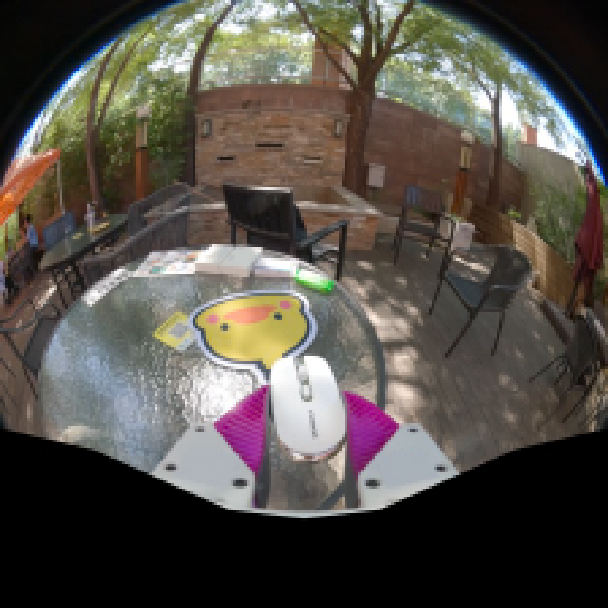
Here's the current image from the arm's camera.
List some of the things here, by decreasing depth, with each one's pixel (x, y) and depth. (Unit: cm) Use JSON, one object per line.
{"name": "lamp post", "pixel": [468, 139], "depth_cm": 236.7}
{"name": "black metal chair", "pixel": [427, 202], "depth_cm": 233.5}
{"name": "lamp post", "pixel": [142, 161], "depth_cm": 231.1}
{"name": "black metal chair", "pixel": [137, 213], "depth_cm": 163.4}
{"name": "black metal chair", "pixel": [270, 218], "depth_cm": 103.8}
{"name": "black metal chair", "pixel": [166, 232], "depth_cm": 85.6}
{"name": "green object", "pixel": [305, 278], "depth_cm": 55.3}
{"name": "yellow duck mouse pad", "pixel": [237, 329], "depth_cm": 42.1}
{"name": "yellow card", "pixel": [177, 332], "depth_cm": 39.8}

